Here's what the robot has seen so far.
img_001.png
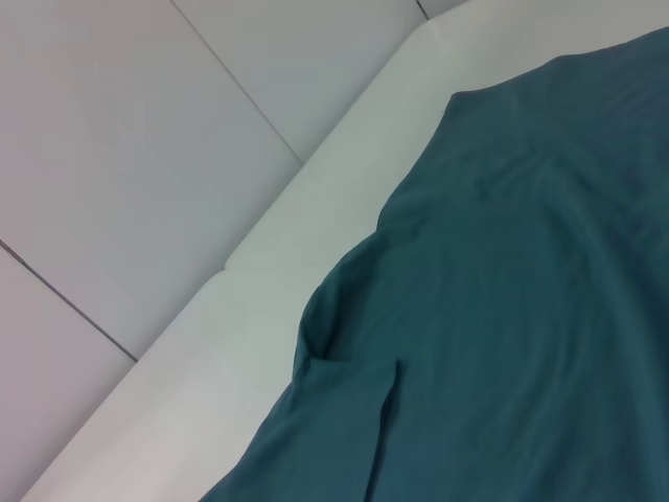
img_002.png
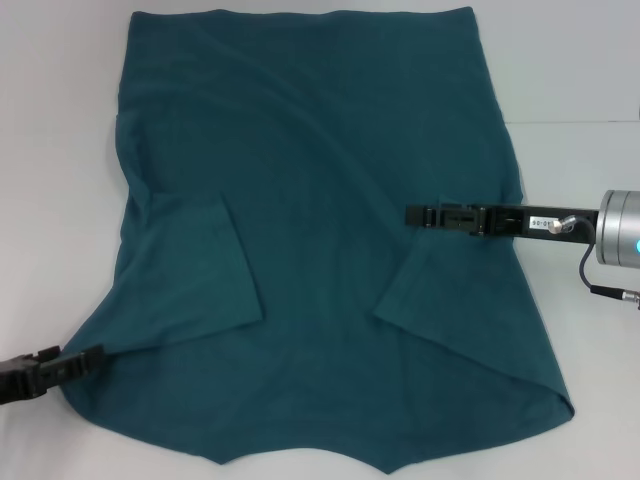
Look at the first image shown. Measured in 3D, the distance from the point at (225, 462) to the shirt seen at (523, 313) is 26.6 cm.
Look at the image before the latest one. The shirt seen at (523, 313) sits 40.8 cm from the camera.
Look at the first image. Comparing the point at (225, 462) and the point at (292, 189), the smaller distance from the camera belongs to the point at (225, 462).
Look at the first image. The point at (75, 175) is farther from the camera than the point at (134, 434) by 12.6 cm.
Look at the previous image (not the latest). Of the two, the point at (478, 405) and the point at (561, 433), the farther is the point at (478, 405).
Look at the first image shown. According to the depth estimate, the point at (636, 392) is 31.1 cm from the camera.
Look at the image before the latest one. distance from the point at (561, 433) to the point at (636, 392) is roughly 4.1 cm
